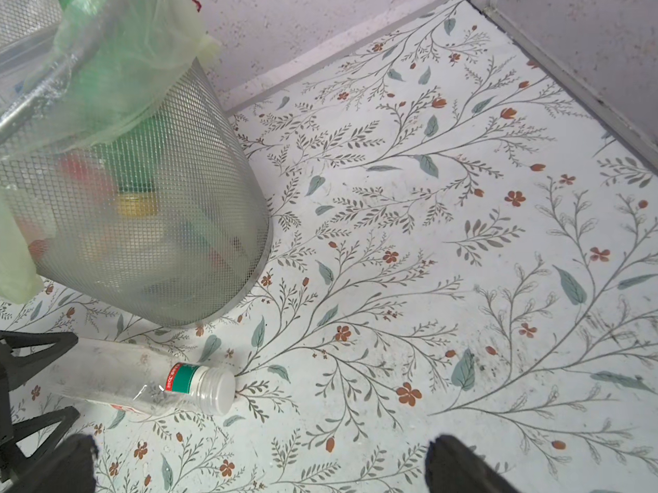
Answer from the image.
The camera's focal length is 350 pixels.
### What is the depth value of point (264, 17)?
From the lens, point (264, 17) is about 0.517 m away.

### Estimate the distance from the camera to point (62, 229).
The photo places point (62, 229) at a depth of 0.199 m.

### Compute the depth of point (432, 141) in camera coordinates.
Point (432, 141) sits 0.439 m from the camera.

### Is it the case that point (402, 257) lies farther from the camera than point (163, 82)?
Yes

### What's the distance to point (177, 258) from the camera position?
Relative to the camera, point (177, 258) sits at a depth of 0.297 m.

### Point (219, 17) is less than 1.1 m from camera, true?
Yes

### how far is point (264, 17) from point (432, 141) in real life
A string stretched from point (432, 141) to point (264, 17) would measure 0.307 m.

